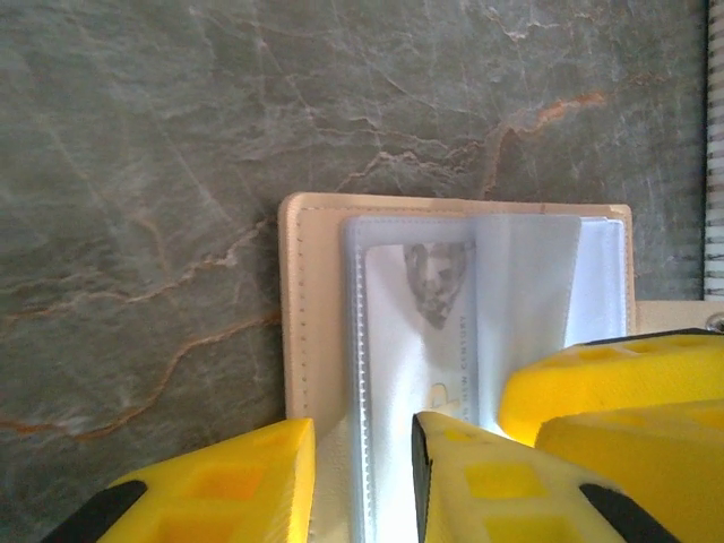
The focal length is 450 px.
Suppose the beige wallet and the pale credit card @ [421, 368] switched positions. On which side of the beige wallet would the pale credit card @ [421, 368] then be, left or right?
left
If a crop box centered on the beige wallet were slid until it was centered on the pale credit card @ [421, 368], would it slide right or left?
right
